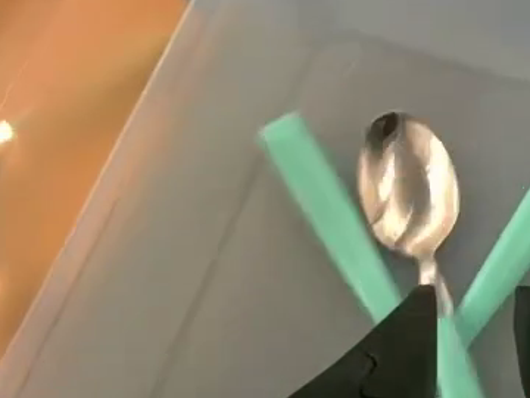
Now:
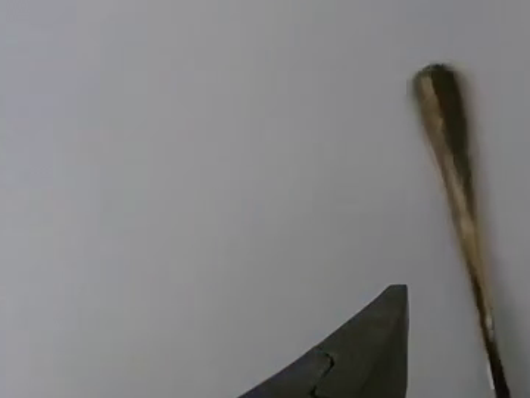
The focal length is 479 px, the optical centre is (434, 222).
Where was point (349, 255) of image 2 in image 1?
out of view
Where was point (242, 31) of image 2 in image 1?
out of view
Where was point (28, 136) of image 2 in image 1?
out of view
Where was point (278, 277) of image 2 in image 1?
out of view
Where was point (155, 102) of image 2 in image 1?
out of view
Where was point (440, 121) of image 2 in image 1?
out of view
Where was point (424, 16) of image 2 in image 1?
out of view
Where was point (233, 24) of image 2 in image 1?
out of view
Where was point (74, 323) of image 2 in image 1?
out of view
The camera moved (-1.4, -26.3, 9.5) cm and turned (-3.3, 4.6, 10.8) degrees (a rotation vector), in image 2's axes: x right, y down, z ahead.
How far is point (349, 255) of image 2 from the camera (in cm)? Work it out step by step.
Match in image 1: out of view, so can't triangulate
Depth ≈ 14.0 cm
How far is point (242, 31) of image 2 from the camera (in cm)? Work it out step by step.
Match in image 1: out of view, so can't triangulate
Depth ≈ 15.2 cm
